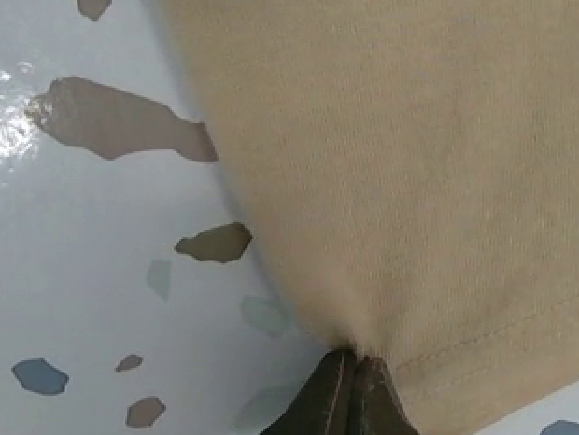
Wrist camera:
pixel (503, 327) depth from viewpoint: 5.9in
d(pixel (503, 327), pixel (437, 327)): 0.6in
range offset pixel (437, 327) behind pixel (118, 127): 1.0in
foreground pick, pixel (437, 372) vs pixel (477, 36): pixel (477, 36)
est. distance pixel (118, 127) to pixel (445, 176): 2.3in
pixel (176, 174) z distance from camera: 5.0in
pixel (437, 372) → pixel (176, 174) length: 2.7in
